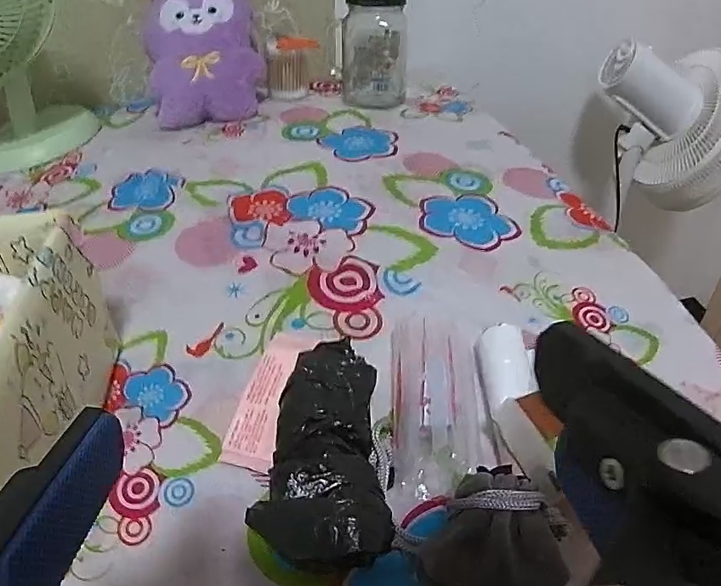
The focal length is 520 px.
depth order the point at x=411, y=509 vs the point at x=139, y=1 - farther: the point at x=139, y=1
depth order the point at x=121, y=527 vs the point at x=72, y=517 - farther: the point at x=121, y=527
depth order the point at x=145, y=440 vs the point at x=563, y=550 - farther: the point at x=145, y=440
lens-to-point at x=308, y=377 distance: 23.8 cm
true distance the point at x=411, y=509 to the point at x=72, y=517: 16.6 cm
